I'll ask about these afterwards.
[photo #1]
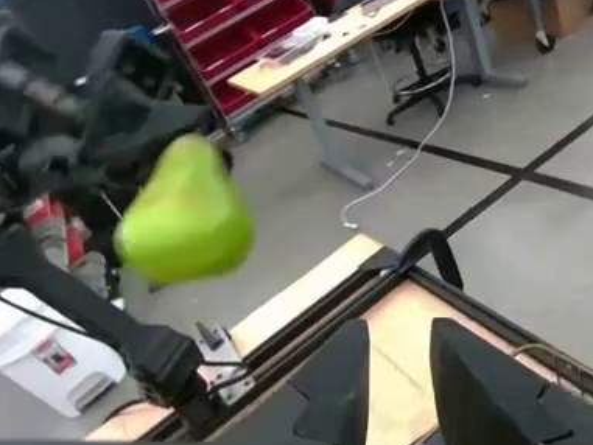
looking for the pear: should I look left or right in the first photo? left
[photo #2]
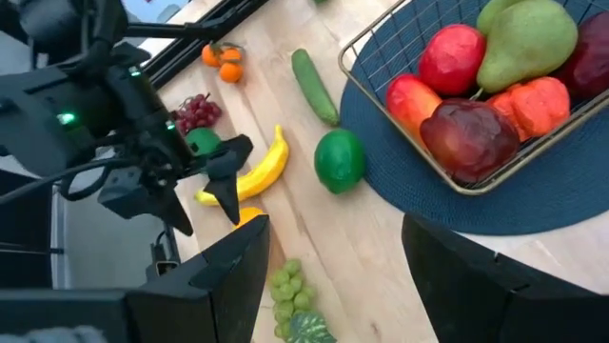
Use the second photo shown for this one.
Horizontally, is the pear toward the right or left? right
